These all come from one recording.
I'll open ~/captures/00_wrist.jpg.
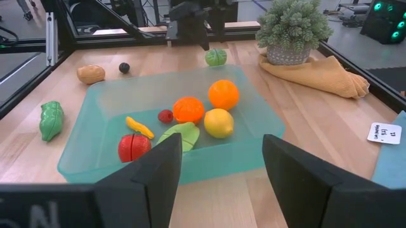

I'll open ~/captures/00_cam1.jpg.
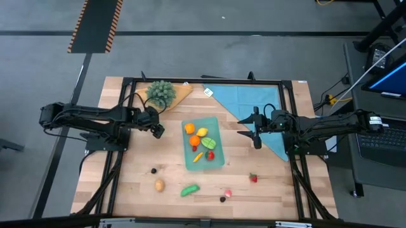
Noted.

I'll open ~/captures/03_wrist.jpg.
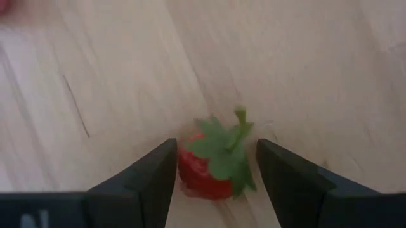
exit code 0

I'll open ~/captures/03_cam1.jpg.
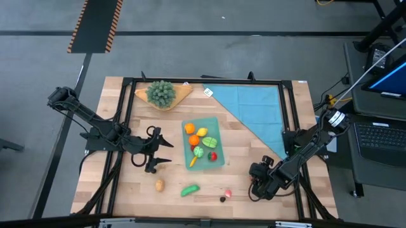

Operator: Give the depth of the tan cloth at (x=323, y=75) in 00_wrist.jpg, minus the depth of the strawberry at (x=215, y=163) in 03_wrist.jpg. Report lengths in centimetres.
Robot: 31.8 centimeters
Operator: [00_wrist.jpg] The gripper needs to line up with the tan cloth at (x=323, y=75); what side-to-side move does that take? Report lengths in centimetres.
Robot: 23.5 centimeters to the right
